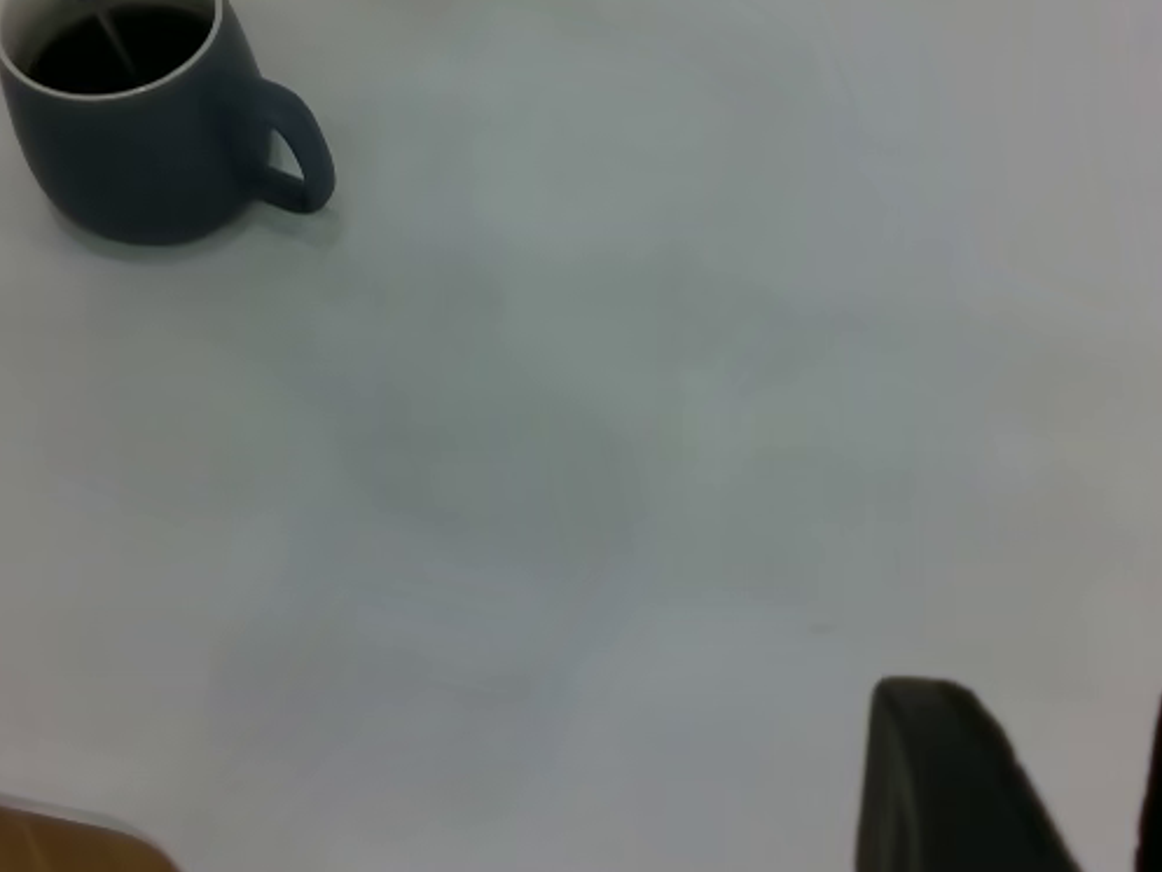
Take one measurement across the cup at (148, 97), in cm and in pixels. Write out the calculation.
Real size ≈ 9.1 cm
Endpoints: (21, 147), (252, 57)
Size in pixels = √((252 − 21)² + (147 − 57)²) = 248 px
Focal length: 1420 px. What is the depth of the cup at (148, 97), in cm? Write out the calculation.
Distance from the camera = focal length × real size ÷ size in pixels = 1420 × 9.1 ÷ 248 = 52.1 cm
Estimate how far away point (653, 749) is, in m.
0.47
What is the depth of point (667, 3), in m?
0.64
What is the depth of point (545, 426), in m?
0.53
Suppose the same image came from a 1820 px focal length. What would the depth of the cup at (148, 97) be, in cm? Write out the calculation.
Distance from the camera = focal length × real size ÷ size in pixels = 1820 × 9.1 ÷ 248 = 66.8 cm
